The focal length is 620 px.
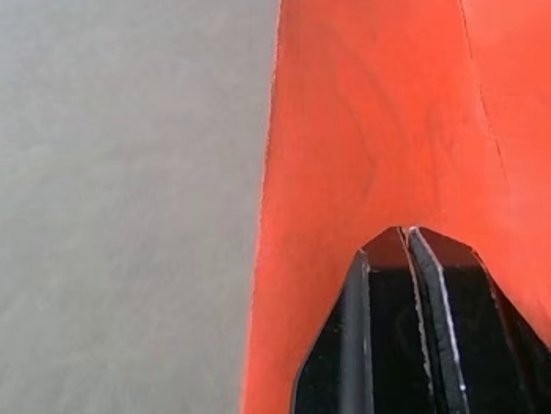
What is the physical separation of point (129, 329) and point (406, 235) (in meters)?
0.05

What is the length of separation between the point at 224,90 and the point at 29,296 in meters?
0.05

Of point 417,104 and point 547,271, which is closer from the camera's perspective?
point 547,271

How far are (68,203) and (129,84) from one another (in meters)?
0.03

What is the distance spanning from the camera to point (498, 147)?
11.5 cm

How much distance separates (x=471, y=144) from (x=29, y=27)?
9.8cm

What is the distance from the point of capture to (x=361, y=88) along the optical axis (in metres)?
0.12

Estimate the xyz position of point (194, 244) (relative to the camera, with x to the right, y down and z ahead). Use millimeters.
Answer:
(-13, 6, 107)

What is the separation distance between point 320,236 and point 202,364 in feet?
0.09

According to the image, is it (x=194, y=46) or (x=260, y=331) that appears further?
(x=194, y=46)

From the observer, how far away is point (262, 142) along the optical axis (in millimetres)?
118

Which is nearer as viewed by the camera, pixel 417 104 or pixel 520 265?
pixel 520 265

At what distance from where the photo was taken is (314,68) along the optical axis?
0.13m

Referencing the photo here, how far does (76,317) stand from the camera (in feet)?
0.34

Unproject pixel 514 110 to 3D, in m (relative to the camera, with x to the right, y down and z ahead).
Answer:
(0.047, -0.019, 0.117)

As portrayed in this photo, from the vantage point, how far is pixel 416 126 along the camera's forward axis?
0.12 m

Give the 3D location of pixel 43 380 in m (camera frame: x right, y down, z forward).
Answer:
(-0.034, 0.026, 0.097)

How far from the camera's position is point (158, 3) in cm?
14.4

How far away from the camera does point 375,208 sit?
108 millimetres

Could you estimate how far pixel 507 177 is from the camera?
0.362 feet

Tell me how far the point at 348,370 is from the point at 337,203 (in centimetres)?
4.9
